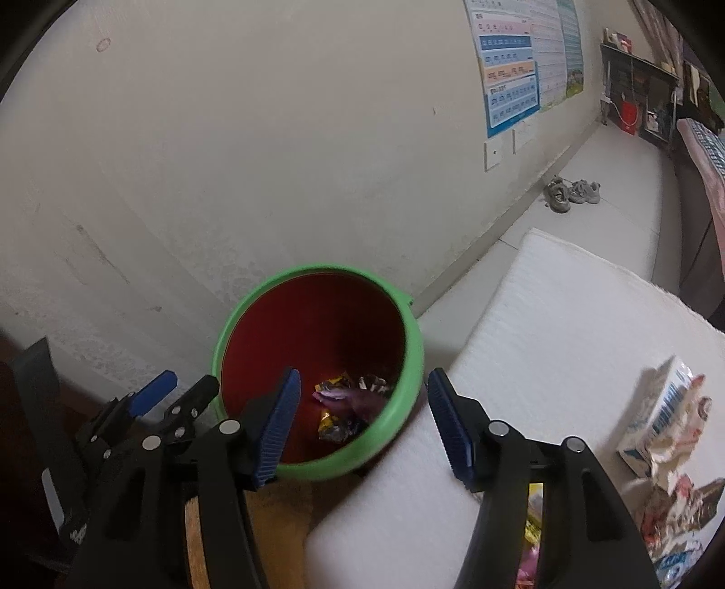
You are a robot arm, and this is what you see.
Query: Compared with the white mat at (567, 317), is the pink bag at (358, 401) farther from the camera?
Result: Yes.
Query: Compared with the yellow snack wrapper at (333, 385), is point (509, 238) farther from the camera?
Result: Yes.
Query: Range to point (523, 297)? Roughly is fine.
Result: Roughly 0.26 meters.
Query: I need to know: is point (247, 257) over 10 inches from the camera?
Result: Yes.
